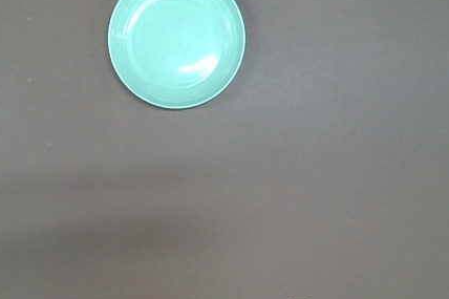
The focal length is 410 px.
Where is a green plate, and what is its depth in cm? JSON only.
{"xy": [175, 38], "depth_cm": 60.0}
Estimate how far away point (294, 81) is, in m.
0.610
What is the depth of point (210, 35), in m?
0.598
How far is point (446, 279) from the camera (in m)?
0.638
